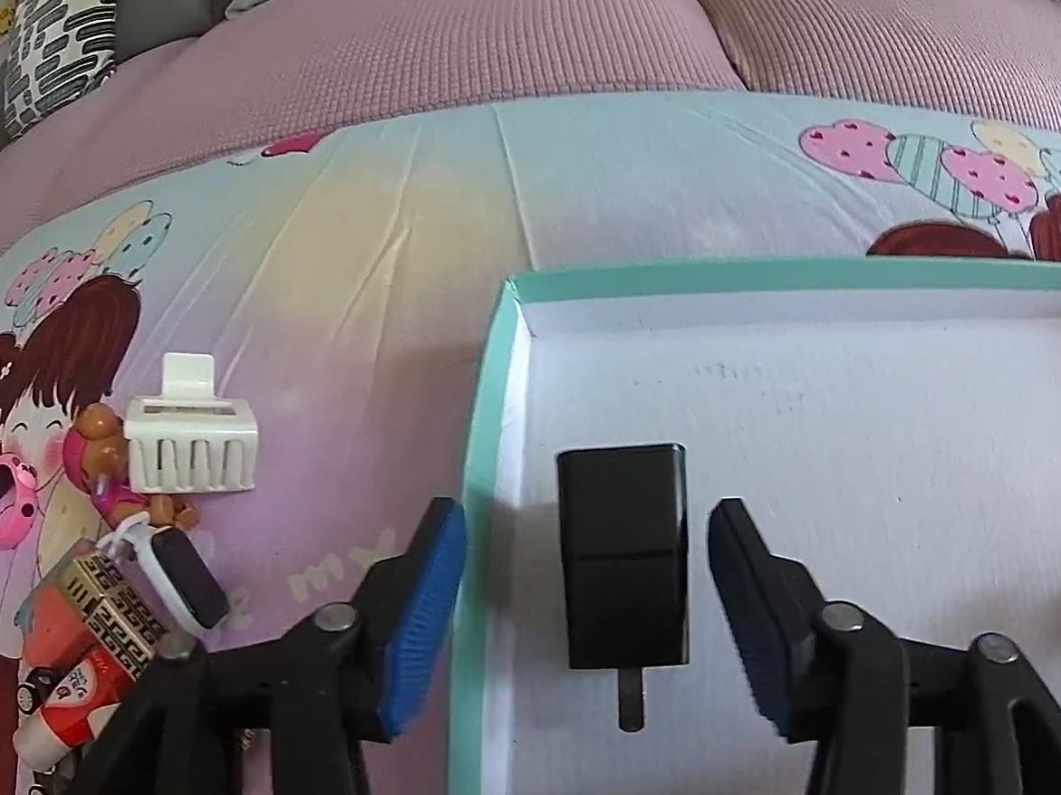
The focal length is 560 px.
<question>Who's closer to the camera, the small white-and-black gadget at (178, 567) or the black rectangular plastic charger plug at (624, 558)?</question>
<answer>The black rectangular plastic charger plug.</answer>
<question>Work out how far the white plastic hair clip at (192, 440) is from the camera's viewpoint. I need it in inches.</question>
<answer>~6.1 in.</answer>
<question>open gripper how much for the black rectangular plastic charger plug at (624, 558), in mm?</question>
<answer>~27 mm.</answer>
